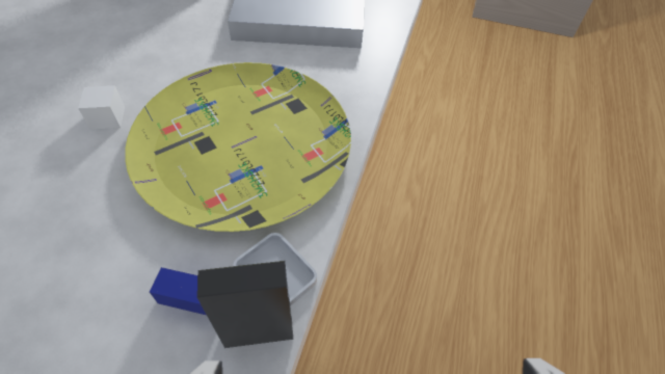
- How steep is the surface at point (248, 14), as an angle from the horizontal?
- 0 deg.
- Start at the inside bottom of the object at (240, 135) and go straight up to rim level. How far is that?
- 0.014 metres.
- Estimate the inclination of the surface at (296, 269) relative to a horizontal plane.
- 0 deg.
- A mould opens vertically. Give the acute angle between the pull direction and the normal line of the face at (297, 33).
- 90 deg.
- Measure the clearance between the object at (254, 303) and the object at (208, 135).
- 0.089 metres.
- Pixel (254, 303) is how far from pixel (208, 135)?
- 0.277 metres.
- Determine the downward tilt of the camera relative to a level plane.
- 54 deg.
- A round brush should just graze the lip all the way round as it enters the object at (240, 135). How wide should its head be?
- 0.258 metres.
